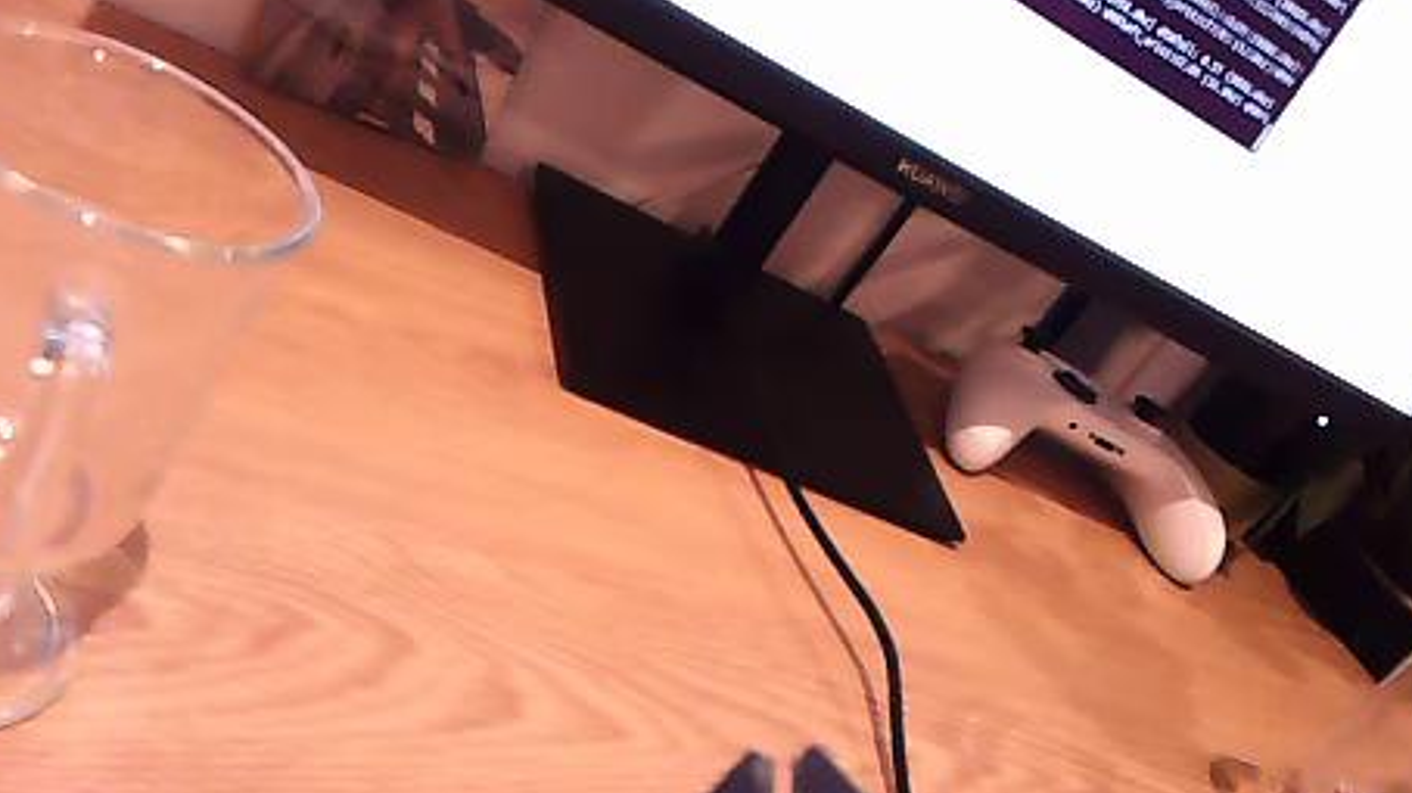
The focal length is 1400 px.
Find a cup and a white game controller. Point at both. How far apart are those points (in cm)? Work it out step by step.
Cup: pixel (85, 228), depth ≈ 19.6 cm
White game controller: pixel (1012, 390), depth ≈ 65.0 cm
Difference in the image plane ≈ 21.5 cm
Depth difference = 65.0 − 19.6 = 45.4 cm
Straight-line distance = √(difference in the image plane² + depth difference²) = √(21.5² + 45.4²) = 50.2 cm
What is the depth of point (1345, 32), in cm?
52.2
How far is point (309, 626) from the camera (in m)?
0.326
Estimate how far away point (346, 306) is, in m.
0.449
